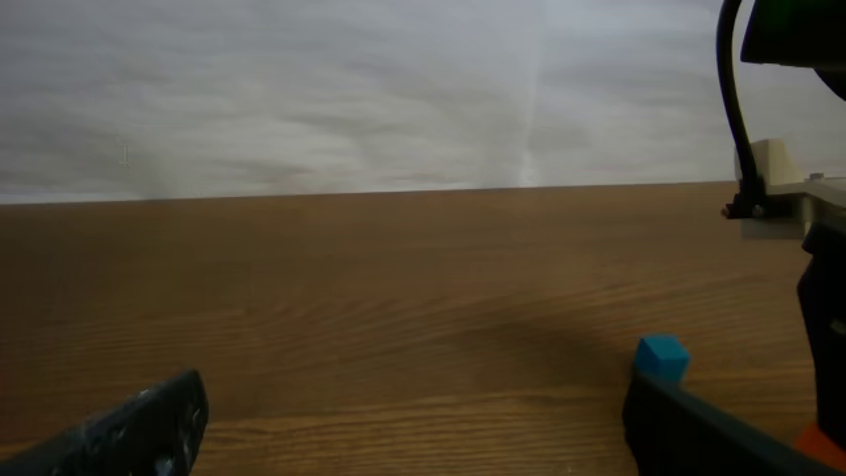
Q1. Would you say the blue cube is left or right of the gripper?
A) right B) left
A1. A

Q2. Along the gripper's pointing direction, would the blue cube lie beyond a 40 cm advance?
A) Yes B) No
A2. B

